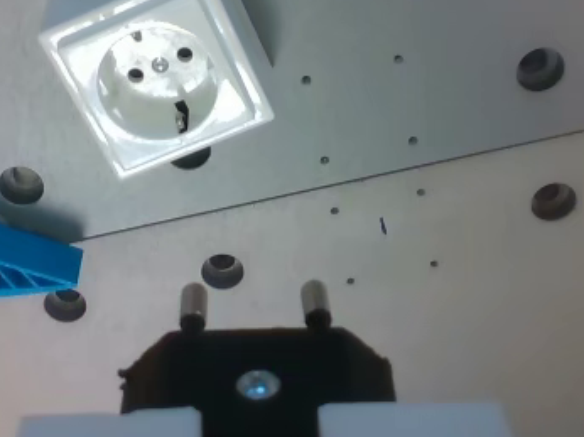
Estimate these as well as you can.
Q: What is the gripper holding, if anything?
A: Nothing that can be seen
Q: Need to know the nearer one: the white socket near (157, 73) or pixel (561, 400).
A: The white socket near (157, 73).
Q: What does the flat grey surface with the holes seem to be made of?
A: Metal
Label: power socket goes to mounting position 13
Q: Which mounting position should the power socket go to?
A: The power socket should go to mounting position 13.
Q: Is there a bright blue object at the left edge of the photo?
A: Yes, a bright blue object is partly visible at the left edge.
